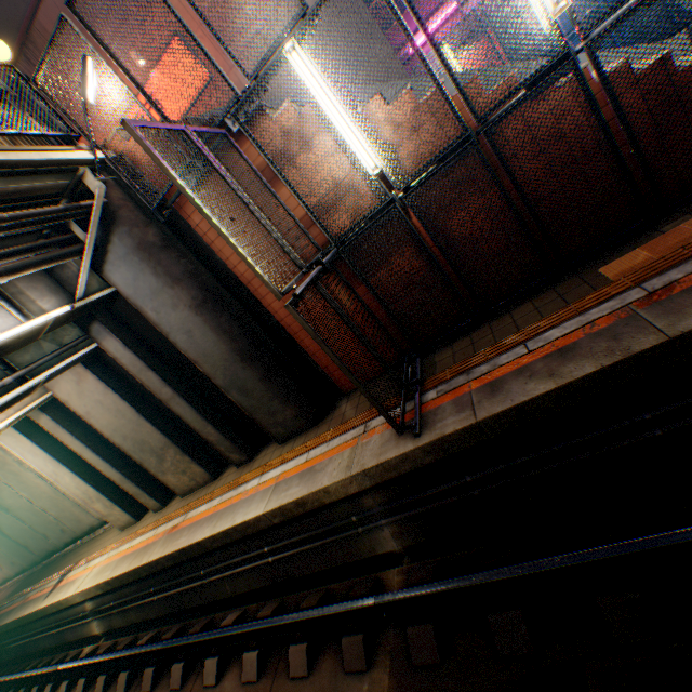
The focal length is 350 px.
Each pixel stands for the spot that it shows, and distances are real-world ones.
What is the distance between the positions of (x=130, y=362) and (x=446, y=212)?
6906mm

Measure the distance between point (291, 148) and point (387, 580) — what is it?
630 centimetres

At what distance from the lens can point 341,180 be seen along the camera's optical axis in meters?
5.41

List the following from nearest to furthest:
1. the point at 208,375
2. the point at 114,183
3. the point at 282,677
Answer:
the point at 282,677, the point at 114,183, the point at 208,375

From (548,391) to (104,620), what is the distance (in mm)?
12445

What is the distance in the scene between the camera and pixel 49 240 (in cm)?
554

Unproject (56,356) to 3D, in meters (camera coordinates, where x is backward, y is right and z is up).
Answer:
(-6.61, -5.52, -0.20)

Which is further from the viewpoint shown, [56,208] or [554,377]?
[56,208]

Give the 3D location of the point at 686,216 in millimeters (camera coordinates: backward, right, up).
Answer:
(-4477, 4400, 1672)

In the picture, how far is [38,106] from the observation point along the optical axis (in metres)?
5.35

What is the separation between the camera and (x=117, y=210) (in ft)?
19.1

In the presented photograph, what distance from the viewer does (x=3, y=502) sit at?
13586 mm

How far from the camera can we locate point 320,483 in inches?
213

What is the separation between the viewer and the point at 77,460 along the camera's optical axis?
1014cm

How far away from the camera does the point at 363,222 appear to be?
565 centimetres

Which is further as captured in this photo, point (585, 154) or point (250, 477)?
point (250, 477)

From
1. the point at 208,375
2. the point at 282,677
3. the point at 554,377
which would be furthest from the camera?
the point at 208,375

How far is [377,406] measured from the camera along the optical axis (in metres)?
4.62

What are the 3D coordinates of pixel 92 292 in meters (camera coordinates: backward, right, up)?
(-6.62, -4.85, 1.02)

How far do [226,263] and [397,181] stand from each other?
343 cm

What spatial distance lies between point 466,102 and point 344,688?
24.0 ft

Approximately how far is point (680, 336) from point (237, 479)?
7.89 meters

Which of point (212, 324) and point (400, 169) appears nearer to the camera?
point (400, 169)
